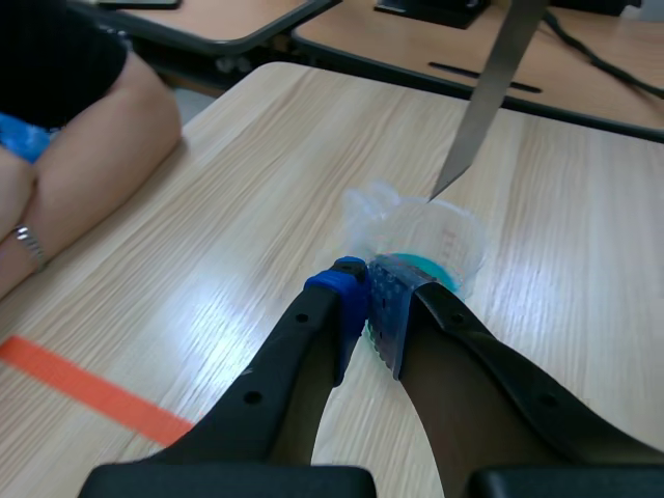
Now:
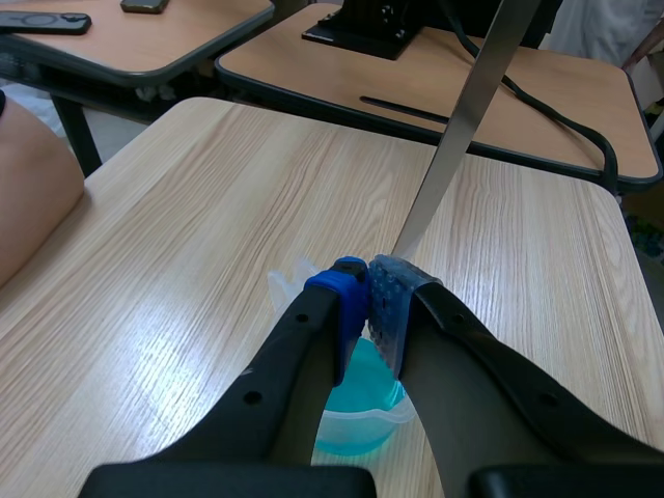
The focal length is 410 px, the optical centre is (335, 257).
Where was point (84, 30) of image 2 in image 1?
[176, 5]
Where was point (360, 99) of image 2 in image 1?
[428, 64]
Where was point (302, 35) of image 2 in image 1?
[374, 7]
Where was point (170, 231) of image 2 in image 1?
[253, 172]
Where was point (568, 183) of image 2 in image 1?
[639, 146]
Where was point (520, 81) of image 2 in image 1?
[597, 49]
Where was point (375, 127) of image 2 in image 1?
[442, 90]
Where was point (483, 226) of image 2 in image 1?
[545, 181]
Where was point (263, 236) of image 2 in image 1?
[334, 179]
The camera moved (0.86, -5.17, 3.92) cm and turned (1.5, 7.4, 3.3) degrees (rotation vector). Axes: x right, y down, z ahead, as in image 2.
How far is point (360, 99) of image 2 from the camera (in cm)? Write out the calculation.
Match in image 1: (428, 64)
Lens distortion: small
Corrected for the turn = (428, 64) rotated by (-1.5, -7.4, -3.3) degrees = (362, 77)
Parallax in y = 77 - 99 = -22 px
Pixels from centre = 77 - 257 = -180 px
Depth = (focal length × move down - pixels from centre × move ahead) / parallax = (410 × (-5.17) - (-180) × 3.92) / (-22) = (-2119.7 - (-705.6)) / (-22) = -1414.1 / (-22) = 64.3 cm
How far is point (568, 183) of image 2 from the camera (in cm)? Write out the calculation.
Match in image 1: (639, 146)
Lens distortion: small
Corrected for the turn = (639, 146) rotated by (-1.5, -7.4, -3.3) degrees = (556, 151)
Parallax in y = 151 - 183 = -32 px
Pixels from centre = 151 - 257 = -106 px
Depth = (focal length × move down - pixels from centre × move ahead) / parallax = (410 × (-5.17) - (-106) × 3.92) / (-32) = (-2119.7 - (-415.52)) / (-32) = -1704.18 / (-32) = 53.3 cm
